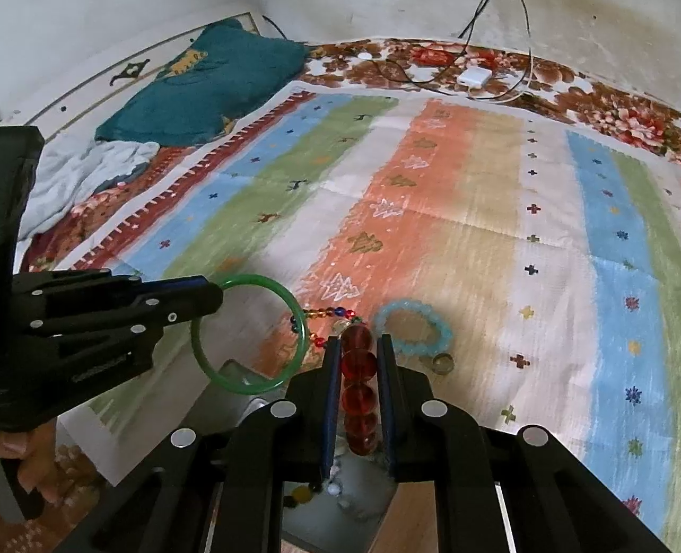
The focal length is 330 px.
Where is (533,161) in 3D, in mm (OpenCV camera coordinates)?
(326, -196, 462)

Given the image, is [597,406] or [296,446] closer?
[296,446]

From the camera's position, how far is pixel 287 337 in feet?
1.006

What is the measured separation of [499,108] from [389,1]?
1.929 ft

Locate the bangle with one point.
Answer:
(294, 318)

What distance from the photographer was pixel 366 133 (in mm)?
561

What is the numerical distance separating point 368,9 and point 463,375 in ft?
3.751

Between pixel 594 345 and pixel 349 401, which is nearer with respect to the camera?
pixel 349 401

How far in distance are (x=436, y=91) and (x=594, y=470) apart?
80.7cm

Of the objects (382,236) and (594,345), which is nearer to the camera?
(594,345)

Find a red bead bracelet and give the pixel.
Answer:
[358,374]

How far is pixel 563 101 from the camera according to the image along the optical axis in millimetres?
600

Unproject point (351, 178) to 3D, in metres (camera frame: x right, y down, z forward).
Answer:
(0.016, -0.143, 0.466)

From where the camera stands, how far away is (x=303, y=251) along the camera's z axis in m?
0.380

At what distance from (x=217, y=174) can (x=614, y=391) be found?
25.53 inches

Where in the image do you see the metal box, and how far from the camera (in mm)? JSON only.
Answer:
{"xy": [339, 512], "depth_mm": 195}

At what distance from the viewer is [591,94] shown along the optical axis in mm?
586

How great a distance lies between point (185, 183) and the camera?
0.532m

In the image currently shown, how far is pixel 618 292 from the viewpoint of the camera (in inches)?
10.91

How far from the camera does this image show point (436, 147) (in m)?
0.508
